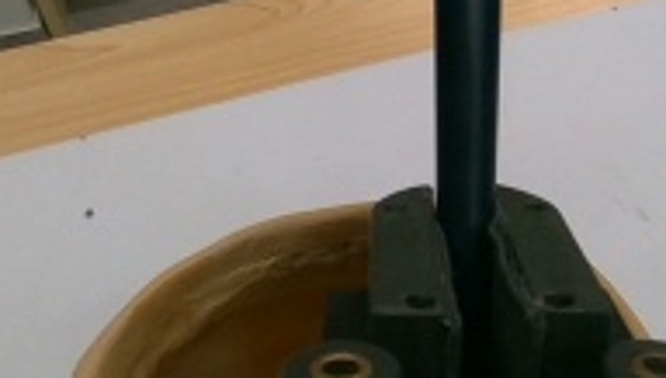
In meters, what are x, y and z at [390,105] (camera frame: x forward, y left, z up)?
(0.254, -0.020, 0.028)

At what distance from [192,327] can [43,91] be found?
0.736ft

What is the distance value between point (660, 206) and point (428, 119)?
0.08m

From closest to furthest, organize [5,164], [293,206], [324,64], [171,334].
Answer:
1. [171,334]
2. [293,206]
3. [5,164]
4. [324,64]

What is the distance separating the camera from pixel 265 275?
0.385ft

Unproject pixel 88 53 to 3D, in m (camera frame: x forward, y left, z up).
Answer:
(0.325, 0.102, 0.057)

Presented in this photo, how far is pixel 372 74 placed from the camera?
0.876ft

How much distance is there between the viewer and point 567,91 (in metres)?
0.25

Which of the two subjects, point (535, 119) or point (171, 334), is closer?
point (171, 334)

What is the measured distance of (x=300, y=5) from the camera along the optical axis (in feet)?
1.11

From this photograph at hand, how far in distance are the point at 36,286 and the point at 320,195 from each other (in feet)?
0.27

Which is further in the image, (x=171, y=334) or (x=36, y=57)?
(x=36, y=57)

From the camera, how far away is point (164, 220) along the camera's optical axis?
226 mm

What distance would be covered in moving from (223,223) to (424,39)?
0.14 metres

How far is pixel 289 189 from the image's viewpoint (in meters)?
0.23

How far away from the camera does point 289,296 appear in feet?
0.35

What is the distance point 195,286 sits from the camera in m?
0.11
